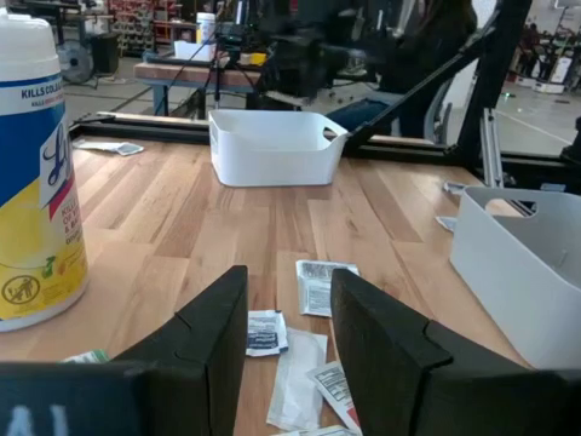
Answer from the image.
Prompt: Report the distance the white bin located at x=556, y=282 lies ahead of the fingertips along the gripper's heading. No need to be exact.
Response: 14cm

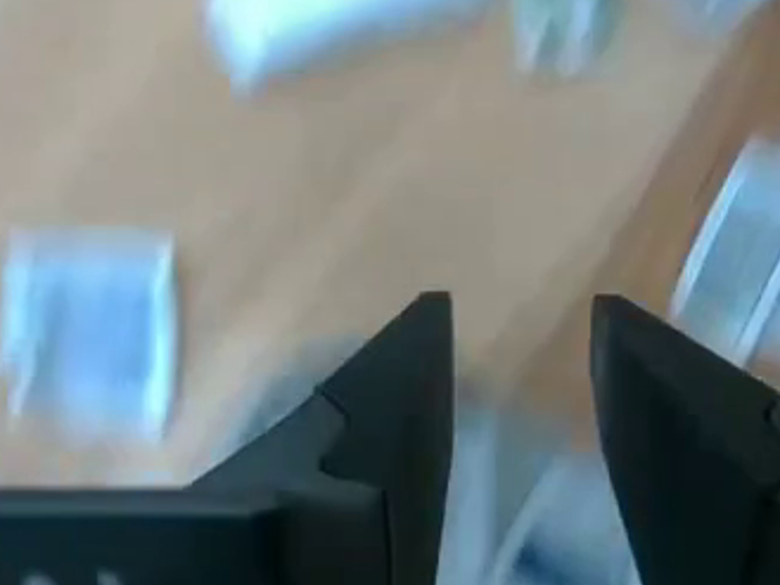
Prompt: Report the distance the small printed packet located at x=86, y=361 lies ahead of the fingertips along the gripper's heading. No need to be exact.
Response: 10cm

